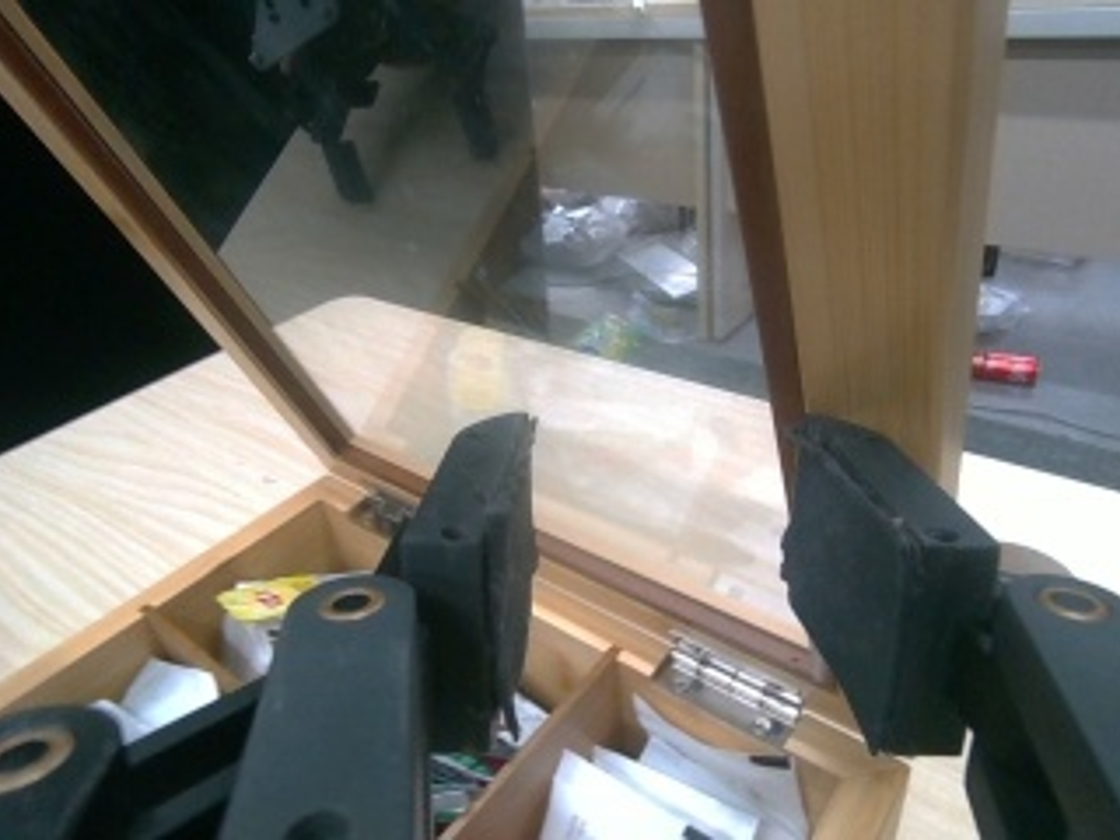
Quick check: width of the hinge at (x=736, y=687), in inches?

Around 0.6 in across.

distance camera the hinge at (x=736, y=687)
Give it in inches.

Depth: 7.9 in.

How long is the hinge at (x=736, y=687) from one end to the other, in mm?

My estimate is 38 mm.

